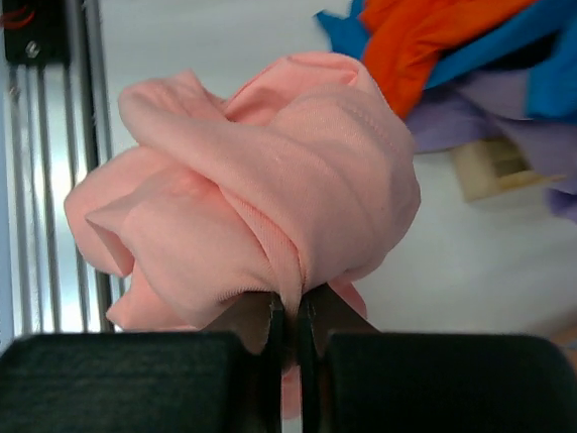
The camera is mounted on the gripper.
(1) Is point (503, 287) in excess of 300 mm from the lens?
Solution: yep
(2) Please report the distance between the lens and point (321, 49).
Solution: 504 mm
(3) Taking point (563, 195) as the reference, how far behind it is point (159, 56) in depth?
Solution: 230 mm
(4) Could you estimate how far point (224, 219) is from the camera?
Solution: 108 mm
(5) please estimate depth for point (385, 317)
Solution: 453 mm
